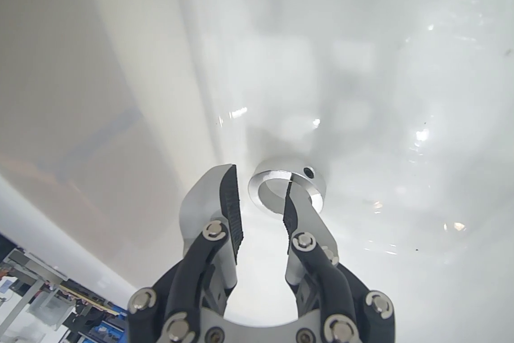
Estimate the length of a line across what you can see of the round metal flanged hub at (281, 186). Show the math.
Actual size ≈ 4.9 cm
Edges: (248, 189), (325, 183)
Size in the image = sqrt((325 - 248)^2 + (189 - 183)^2) = 77 px
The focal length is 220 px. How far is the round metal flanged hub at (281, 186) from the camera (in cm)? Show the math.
Distance = focal length * actual size / size in the image = 220 * 4.9 / 77 = 14.0 cm
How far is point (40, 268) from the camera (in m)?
2.805
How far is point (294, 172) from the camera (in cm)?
12.2
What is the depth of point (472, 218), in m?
0.121
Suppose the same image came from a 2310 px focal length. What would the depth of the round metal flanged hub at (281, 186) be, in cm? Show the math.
Distance = focal length * actual size / size in the image = 2310 * 4.9 / 77 = 147.0 cm
